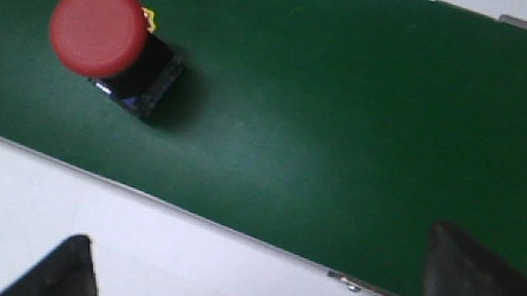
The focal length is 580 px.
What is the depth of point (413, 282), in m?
0.271
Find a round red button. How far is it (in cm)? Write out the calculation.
Pixel: (98, 22)
Opposite edges: (50, 30), (146, 30)
Apparent size = 146 − 50 = 96 px
Actual size ≈ 3.7 cm
Distance = focal length × actual size ÷ apparent size = 580 × 3.7 ÷ 96 = 22.4 cm
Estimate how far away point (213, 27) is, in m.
0.302
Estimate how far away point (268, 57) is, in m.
0.297
